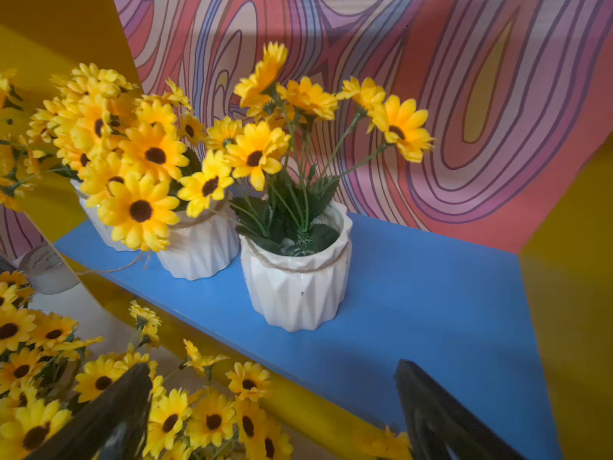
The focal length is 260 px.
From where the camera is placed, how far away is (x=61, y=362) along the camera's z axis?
0.222m

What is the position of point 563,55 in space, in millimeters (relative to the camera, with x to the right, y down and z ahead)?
(307, -196, 353)

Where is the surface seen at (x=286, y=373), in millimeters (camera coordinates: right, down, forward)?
(-18, 106, 202)

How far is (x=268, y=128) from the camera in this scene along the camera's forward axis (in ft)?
0.472

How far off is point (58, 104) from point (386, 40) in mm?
415

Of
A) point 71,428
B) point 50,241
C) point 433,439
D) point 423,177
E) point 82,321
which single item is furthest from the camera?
point 423,177

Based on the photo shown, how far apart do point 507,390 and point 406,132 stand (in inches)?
7.40

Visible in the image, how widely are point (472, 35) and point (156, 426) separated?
52.2cm

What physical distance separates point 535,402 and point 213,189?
0.256 m

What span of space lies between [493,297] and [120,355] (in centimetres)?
35.0

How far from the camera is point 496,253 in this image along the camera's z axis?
0.993ft

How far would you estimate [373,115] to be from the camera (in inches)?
5.86

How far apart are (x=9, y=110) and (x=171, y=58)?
0.394 m

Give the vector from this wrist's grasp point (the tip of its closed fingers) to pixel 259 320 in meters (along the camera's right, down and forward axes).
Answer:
(-0.033, 0.026, 0.135)

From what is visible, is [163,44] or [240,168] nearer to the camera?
[240,168]

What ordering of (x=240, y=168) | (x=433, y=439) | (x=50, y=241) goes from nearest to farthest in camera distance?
1. (x=433, y=439)
2. (x=240, y=168)
3. (x=50, y=241)

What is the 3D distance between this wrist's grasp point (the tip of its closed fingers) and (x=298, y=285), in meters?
0.094

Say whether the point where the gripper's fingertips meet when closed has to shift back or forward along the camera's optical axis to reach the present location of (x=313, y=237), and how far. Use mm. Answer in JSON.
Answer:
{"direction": "forward", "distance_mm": 100}

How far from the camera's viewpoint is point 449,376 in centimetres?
20.7

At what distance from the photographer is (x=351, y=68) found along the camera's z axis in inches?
16.87

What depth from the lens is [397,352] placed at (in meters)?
0.217

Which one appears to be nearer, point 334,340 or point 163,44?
point 334,340

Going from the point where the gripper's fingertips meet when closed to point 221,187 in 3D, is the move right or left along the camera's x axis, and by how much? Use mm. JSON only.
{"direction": "left", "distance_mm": 39}

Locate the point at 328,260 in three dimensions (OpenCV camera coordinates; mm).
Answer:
(14, 20, 182)

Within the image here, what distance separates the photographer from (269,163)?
0.441 feet

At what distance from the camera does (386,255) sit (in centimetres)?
29.3

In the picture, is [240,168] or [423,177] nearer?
[240,168]
